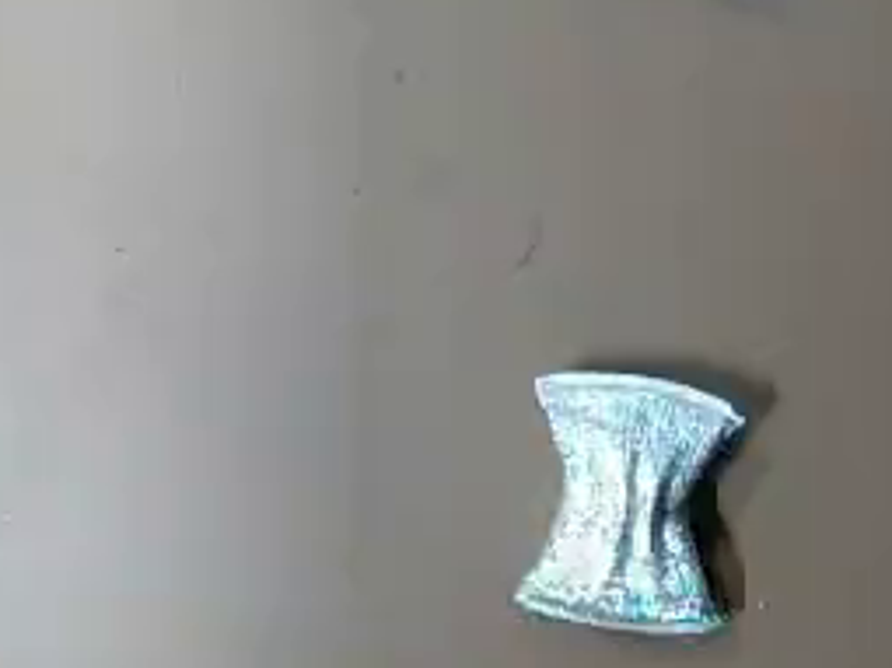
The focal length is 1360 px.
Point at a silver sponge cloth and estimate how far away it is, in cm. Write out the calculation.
Location: (638, 438)
Opposite edges: (617, 627), (642, 376)
Size in pixels = sqrt((642 - 617)^2 + (627 - 376)^2) = 252 px
True size ≈ 11.8 cm
Depth = focal length * true size / size in pixels = 1360 * 11.8 / 252 = 63.7 cm
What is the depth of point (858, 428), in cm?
62.7
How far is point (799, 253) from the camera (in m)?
0.620
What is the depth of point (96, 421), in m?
0.647
